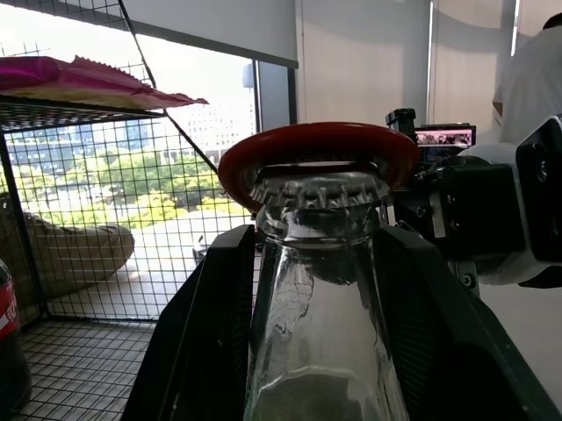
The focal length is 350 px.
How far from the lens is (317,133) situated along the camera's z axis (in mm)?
72

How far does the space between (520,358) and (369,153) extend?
0.161ft

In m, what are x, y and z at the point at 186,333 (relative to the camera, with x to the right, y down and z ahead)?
(-0.017, 0.023, 0.063)

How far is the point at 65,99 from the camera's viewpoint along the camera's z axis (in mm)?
197

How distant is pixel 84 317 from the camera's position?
1.208 feet

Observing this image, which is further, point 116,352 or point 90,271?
point 90,271

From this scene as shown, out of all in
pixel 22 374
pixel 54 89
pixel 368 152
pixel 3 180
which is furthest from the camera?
pixel 3 180

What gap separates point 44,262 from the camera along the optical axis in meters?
0.389

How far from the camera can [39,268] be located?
38.0 centimetres

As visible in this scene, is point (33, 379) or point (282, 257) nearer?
point (282, 257)

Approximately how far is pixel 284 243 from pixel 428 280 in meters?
0.031

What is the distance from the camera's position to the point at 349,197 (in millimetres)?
76

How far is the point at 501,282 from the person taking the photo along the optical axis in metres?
0.171

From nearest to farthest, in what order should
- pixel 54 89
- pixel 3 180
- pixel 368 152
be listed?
1. pixel 368 152
2. pixel 54 89
3. pixel 3 180

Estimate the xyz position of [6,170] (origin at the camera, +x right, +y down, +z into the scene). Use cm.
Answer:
(-28.4, -4.0, 35.1)

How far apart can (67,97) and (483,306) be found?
216mm

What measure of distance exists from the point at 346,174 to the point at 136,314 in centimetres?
36.7

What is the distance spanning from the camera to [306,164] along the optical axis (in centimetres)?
7.9

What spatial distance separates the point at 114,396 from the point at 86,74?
0.746 feet

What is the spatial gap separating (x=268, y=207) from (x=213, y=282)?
2.1 cm

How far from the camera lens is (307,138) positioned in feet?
0.240

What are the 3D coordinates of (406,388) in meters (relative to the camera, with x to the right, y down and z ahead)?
(0.027, 0.040, 0.076)

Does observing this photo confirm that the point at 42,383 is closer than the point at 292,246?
No
